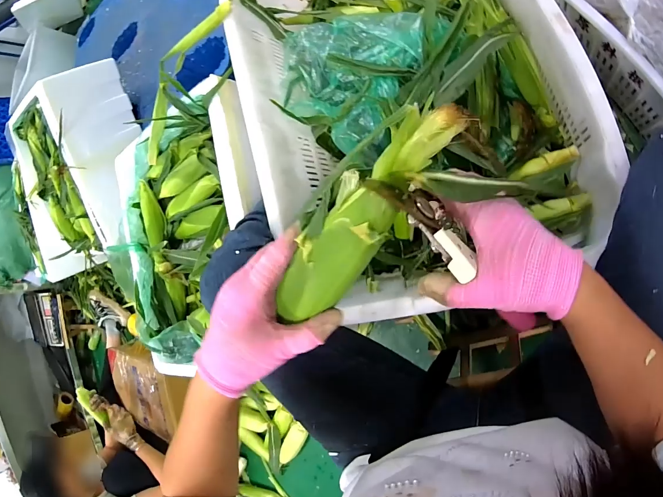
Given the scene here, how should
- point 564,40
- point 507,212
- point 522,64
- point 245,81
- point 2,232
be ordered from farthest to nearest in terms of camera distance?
point 2,232
point 245,81
point 522,64
point 564,40
point 507,212

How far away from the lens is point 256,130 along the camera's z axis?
0.520 meters

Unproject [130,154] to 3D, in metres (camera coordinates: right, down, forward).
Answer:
(-0.486, -0.231, 0.748)

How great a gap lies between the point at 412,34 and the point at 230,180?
0.403 metres

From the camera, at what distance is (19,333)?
1665mm

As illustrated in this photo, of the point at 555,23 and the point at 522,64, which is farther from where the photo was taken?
the point at 522,64

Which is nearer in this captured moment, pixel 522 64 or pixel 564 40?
pixel 564 40

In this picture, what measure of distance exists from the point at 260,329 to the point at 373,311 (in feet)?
0.652

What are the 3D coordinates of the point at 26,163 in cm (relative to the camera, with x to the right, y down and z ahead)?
(-112.9, -31.8, 94.3)

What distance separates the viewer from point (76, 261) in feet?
3.666

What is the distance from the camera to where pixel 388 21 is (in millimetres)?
472

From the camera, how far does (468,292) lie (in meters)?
0.236

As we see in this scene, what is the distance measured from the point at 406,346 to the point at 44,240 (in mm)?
1395

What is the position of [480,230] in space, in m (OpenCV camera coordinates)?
(0.108, -0.012, 0.241)

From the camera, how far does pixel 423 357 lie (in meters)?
0.794

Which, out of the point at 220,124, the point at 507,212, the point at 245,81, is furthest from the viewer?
the point at 220,124

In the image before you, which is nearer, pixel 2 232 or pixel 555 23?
pixel 555 23

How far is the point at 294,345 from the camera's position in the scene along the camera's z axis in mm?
284

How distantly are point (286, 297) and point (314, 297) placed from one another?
0.91 inches

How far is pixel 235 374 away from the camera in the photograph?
0.905 ft

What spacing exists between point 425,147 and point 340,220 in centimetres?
7.9

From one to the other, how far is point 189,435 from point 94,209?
88.9 cm

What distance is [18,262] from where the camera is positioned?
4.291 ft
